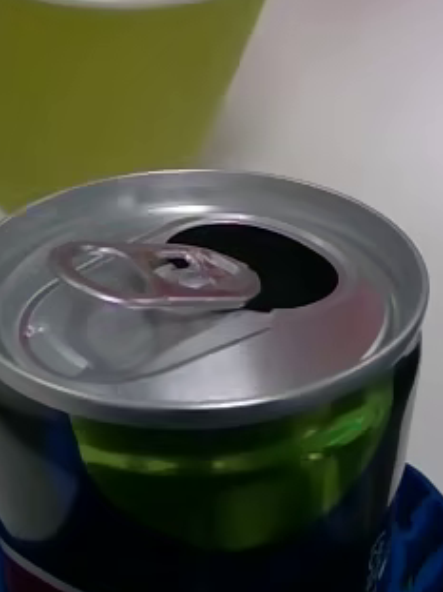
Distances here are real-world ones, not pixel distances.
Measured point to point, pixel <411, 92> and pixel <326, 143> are 10.4 cm apart.
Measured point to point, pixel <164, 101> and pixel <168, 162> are 6.8 cm apart.
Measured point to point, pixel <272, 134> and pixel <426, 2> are 23.7 cm apart.
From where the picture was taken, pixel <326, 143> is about 57.1 cm away.
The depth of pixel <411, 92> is 61.5 cm.
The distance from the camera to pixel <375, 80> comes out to 61.3 cm.
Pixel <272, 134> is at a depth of 56.7 cm.
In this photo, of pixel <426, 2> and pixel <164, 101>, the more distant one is pixel <426, 2>.
